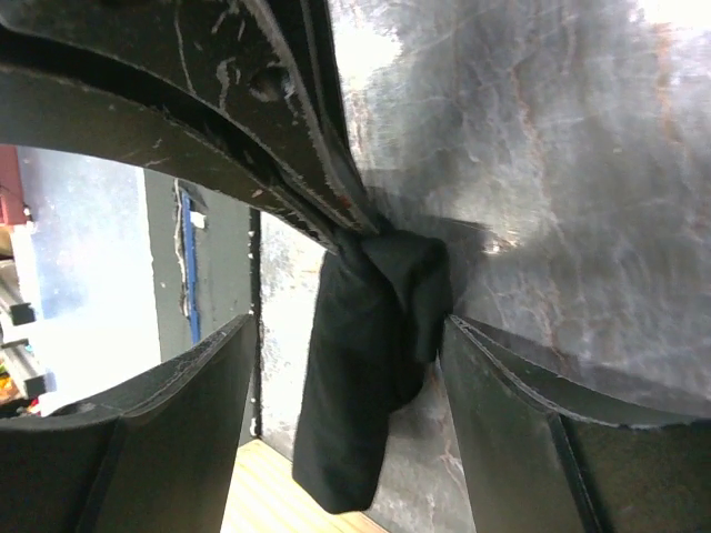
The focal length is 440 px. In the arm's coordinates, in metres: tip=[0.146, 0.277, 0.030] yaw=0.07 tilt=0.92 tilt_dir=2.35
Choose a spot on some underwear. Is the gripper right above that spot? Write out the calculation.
Underwear: at (361, 401)
Spot straight below the gripper: (347, 328)
Offset right in the picture ≈ 0.008 m
Offset up in the picture ≈ -0.025 m
Picture right, in the arm's axes = (cos(yaw), sin(yaw)) = (cos(0.07), sin(0.07)) = (0.998, 0.070)
Picture up, in the arm's axes = (-sin(yaw), cos(yaw)) = (-0.070, 0.998)
Move = offset right * picture right + offset up * picture up = 0.008 * (0.998, 0.070) + (-0.025) * (-0.070, 0.998) = (0.010, -0.024) m
New position = tip + move = (0.146, 0.277) + (0.010, -0.024) = (0.156, 0.253) m
Distance to move = sqrt(0.010^2 + (-0.024)^2) = 0.026 m
Lined up (within 0.02 m)? 0.026 >= 0.02, so no
